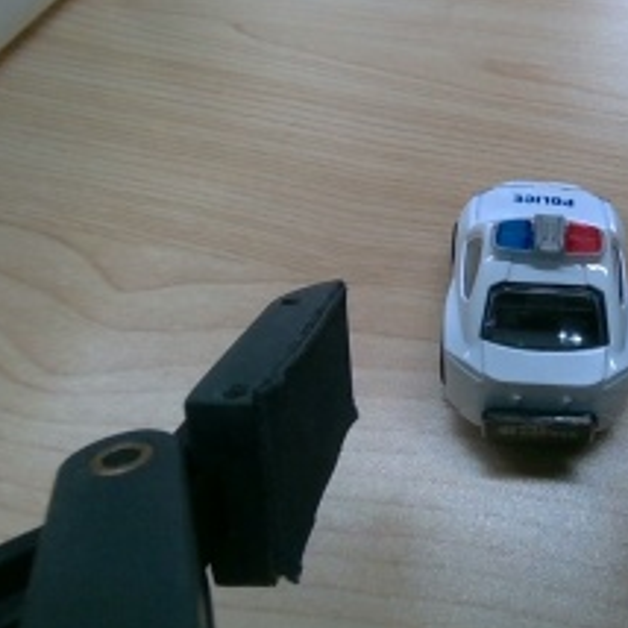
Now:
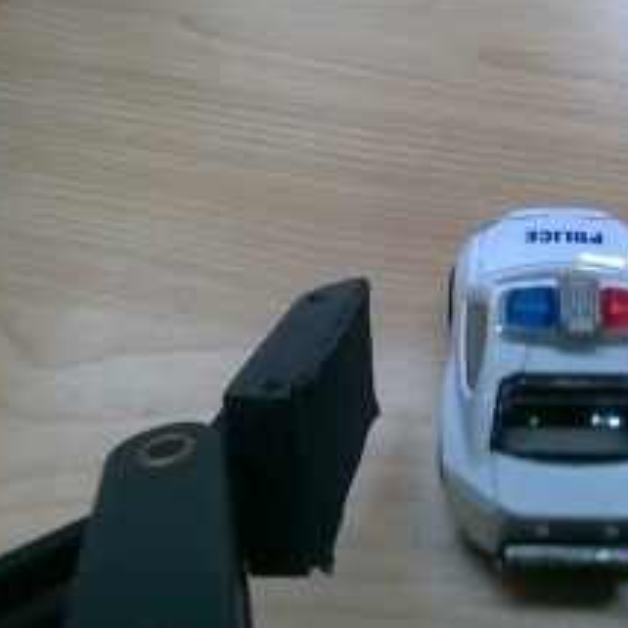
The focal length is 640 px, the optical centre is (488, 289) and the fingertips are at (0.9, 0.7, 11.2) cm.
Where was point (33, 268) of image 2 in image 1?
[113, 216]
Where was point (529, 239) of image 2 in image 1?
[517, 200]
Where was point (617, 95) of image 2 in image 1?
[595, 101]
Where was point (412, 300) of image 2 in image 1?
[422, 251]
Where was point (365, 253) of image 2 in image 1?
[385, 215]
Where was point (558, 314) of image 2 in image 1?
[533, 239]
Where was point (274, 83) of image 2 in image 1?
[311, 80]
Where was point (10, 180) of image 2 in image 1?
[91, 147]
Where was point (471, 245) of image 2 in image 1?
[471, 203]
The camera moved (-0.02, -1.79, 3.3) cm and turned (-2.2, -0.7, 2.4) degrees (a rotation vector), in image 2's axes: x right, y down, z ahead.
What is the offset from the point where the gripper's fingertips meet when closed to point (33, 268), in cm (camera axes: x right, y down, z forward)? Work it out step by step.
In image 1: (113, 216)
Lens distortion: small
Corrected for the turn = (113, 216) rotated by (2.2, 0.7, -2.4) degrees = (118, 207)
Parallax in x = 118 - 33 = 85 px
Pixels from centre = 118 - 488 = -370 px
Depth = (focal length · move right - pixels from centre · move ahead) / parallax = (640 · (-0.02) - (-370) · 3.3) / 85 = (-12.8 - (-1221)) / 85 = 1208.2 / 85 = 14.2 cm
Right of the camera = (x - centre x) · depth / focal length = (33 - 488) · 14.2 / 640 = -10.1 cm
Down from the camera = (y - centre y) · depth / focal length = (268 - 289) · 14.2 / 640 = -0.5 cm
Offset = (right, down, depth) - fingertips = (-10.1, -0.5, 14.2) - (0.9, 0.7, 11.2) = (-11.0, -1.2, 3.0) cm
Is that point where the fingertips would close? no
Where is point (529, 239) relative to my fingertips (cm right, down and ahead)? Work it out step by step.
In image 1: (517, 200)
Lens distortion: small
Corrected for the turn = (517, 200) rotated by (2.2, 0.7, -2.4) degrees = (521, 173)
Parallax in y = 173 - 239 = -66 px
Pixels from centre = 173 - 289 = -116 px
Depth = (focal length · move down - pixels from centre · move ahead) / parallax = (640 · (-1.79) - (-116) · 3.3) / (-66) = (-1145.6 - (-382.8)) / (-66) = -762.8 / (-66) = 11.6 cm
Right of the camera = (x - centre x) · depth / focal length = (529 - 488) · 11.6 / 640 = 0.7 cm
Down from the camera = (y - centre y) · depth / focal length = (239 - 289) · 11.6 / 640 = -0.9 cm
Offset = (right, down, depth) - fingertips = (0.7, -0.9, 11.6) - (0.9, 0.7, 11.2) = (-0.2, -1.6, 0.4) cm
Is that point where the fingertips would close? maybe
